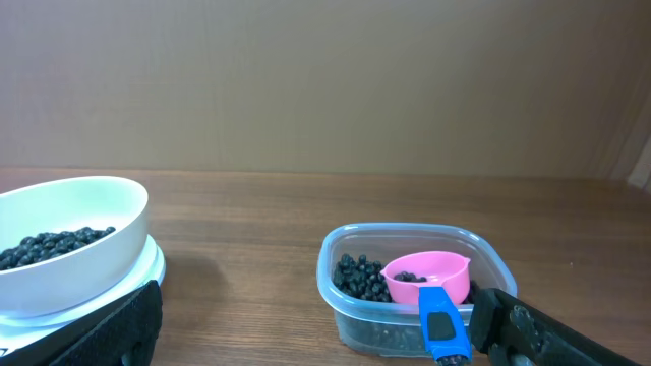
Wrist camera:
Input: Project the fingertip-to-pink scoop @ <439, 265> vector onto the approach axis: how long is it? Tell me briefly.
Output: 18.8 centimeters more.
Input: Project the fingertip-to-white bowl @ <98, 202> vector onto the approach axis: how long is it? Tell me briefly.
Output: 25.6 centimeters more.
Input: Project the fingertip-to-blue handle @ <441, 321> vector onto the approach axis: how long is it? Tell me briefly.
Output: 7.9 centimeters more.
Input: Project the fingertip-to-white scale @ <23, 330> vector onto the approach axis: how long is it? Tell me briefly.
Output: 12.2 centimeters more.
Input: Does the white bowl @ <98, 202> lie left or right of the jaws? Tell me briefly.
Output: Pretty sure it's left.
